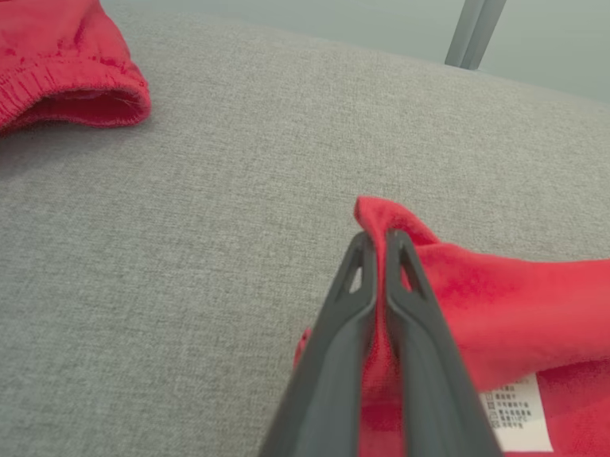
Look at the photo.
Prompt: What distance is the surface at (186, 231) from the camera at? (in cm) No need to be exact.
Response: 18 cm

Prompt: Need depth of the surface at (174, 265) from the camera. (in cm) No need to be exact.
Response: 17 cm

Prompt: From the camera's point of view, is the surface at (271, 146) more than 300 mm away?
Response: no

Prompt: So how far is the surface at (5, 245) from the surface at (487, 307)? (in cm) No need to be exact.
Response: 20 cm

